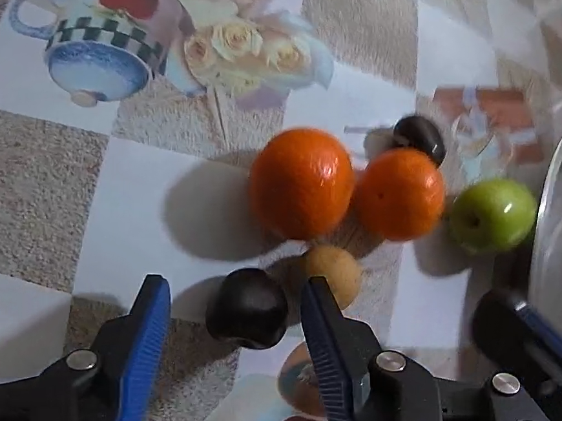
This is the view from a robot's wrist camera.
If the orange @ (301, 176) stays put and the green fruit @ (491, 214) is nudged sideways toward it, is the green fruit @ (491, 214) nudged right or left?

Left.

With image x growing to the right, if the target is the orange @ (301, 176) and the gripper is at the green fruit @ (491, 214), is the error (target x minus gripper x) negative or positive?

Negative.

